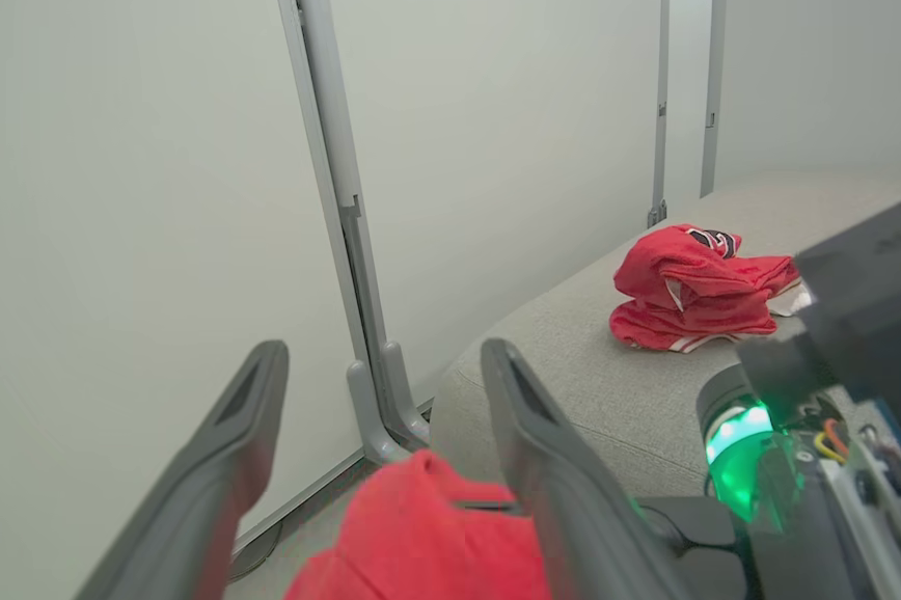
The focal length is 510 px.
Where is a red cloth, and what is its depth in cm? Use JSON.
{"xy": [701, 290], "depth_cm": 43.5}
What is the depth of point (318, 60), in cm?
68.5
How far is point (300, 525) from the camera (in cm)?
85.8
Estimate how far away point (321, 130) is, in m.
0.712
